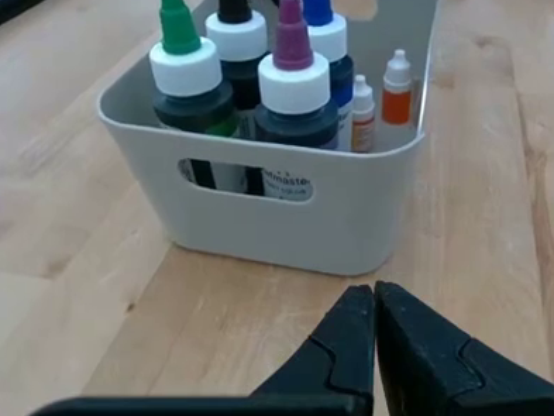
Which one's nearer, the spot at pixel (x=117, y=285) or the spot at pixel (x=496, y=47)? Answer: The spot at pixel (x=117, y=285).
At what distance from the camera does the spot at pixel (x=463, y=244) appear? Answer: 231 millimetres.
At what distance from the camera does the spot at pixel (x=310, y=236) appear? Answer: 206 millimetres.
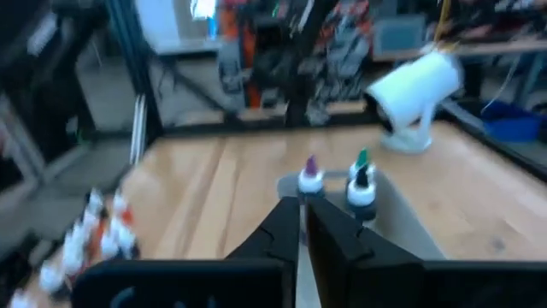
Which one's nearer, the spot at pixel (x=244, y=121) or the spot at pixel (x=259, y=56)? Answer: The spot at pixel (x=259, y=56).
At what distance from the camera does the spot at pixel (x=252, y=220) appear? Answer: 410 millimetres.
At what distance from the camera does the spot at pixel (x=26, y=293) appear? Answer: 322 millimetres.
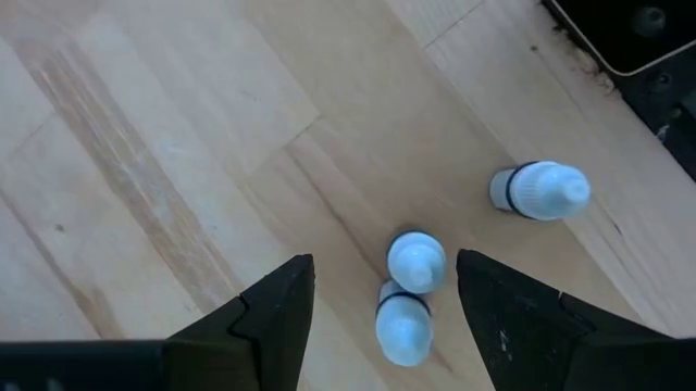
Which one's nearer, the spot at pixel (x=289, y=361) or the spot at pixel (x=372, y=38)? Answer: The spot at pixel (x=289, y=361).
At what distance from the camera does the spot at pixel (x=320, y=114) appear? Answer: 143 millimetres.
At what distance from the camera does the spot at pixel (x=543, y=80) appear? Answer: 132 millimetres.
